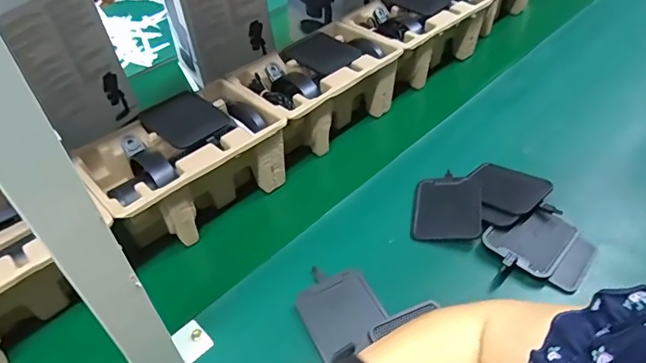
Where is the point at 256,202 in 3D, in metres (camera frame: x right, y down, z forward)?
(-0.091, 0.029, 0.641)

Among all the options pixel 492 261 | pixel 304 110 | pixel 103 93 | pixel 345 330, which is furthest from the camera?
pixel 103 93

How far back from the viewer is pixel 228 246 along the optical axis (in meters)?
0.625

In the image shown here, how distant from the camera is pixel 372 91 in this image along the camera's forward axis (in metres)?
0.718

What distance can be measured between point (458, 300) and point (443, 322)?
0.184 meters

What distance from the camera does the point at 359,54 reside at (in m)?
0.691

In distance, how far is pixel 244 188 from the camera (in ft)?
2.071

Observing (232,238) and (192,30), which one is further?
(192,30)

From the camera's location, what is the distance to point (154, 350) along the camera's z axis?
41.6cm

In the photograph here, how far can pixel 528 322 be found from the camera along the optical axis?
0.304 meters

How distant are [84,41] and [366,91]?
1.351 ft

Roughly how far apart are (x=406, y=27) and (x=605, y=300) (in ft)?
1.899

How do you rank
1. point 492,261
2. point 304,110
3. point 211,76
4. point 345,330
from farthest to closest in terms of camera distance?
1. point 211,76
2. point 304,110
3. point 492,261
4. point 345,330

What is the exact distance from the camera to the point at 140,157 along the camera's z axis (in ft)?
1.875

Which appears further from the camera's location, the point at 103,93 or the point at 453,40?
the point at 453,40

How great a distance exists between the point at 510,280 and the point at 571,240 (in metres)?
0.088

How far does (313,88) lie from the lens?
65.2 cm

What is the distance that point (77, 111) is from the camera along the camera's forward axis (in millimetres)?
684

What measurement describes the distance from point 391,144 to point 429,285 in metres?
0.309

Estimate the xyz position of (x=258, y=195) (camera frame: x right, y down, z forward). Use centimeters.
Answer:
(-8.7, 1.9, 64.2)

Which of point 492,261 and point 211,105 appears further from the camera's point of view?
point 211,105

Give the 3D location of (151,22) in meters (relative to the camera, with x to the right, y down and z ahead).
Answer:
(-0.374, -0.347, 1.026)

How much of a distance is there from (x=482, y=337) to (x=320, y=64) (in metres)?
0.460
